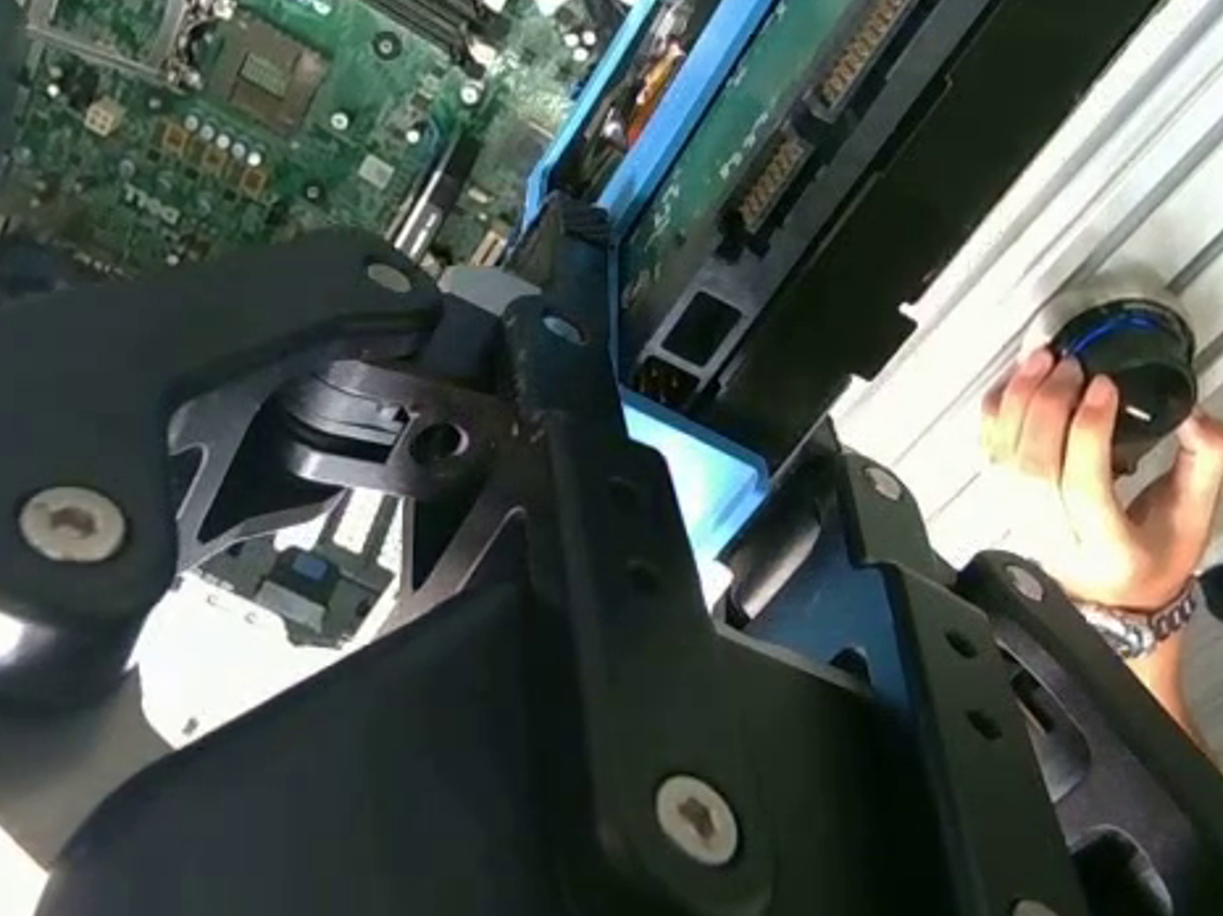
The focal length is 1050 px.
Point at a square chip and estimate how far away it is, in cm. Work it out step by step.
Location: (266, 75)
Opposite edges: (220, 53), (312, 98)
Span in the image = √((312 − 220)² + (98 − 53)²) = 102 px
Actual span ≈ 4.1 cm
Distance = focal length × actual span / span in the image = 1050 × 4.1 / 102 = 42.2 cm
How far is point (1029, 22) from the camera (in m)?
0.105
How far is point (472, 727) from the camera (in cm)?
7.1
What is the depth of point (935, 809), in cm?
7.5
